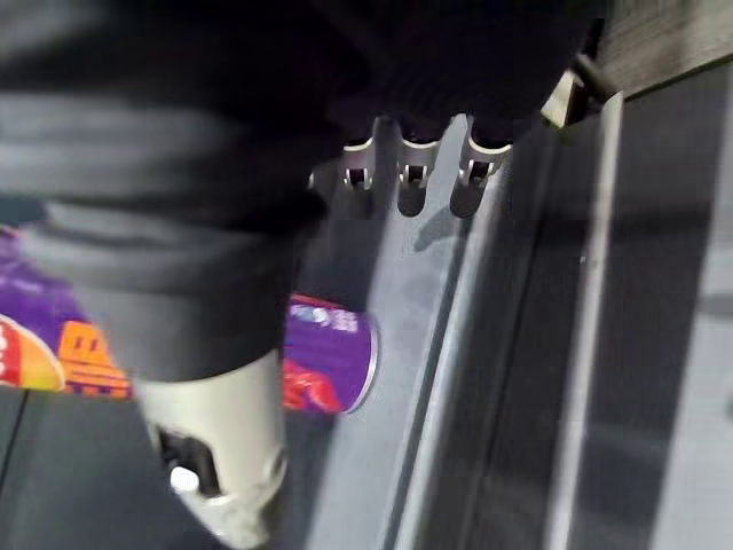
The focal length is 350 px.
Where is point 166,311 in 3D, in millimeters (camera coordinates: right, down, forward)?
(-31, 4, 57)

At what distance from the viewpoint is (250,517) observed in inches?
3.29

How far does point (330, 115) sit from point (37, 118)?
4.2 centimetres

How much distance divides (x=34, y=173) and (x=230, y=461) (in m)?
0.062

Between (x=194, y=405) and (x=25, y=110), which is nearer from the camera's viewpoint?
(x=25, y=110)

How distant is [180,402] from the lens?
66 mm

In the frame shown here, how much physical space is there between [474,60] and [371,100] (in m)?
0.021

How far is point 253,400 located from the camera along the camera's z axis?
2.86 inches

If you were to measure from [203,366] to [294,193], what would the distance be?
0.036 m

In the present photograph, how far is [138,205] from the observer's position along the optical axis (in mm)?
49

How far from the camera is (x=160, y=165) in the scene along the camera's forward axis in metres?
0.047

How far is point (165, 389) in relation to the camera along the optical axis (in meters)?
0.065

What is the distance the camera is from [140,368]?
0.062 metres

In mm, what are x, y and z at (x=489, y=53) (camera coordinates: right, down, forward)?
(25, -44, 66)

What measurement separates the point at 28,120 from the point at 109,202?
0.013 metres

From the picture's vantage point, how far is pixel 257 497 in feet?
0.266

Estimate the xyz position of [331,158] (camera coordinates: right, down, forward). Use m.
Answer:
(-0.005, -0.024, 0.065)

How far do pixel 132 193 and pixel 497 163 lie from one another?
0.425ft

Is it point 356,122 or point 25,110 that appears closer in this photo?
point 25,110

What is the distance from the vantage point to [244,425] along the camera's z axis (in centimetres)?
7.3

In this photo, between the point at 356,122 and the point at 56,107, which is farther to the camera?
the point at 356,122
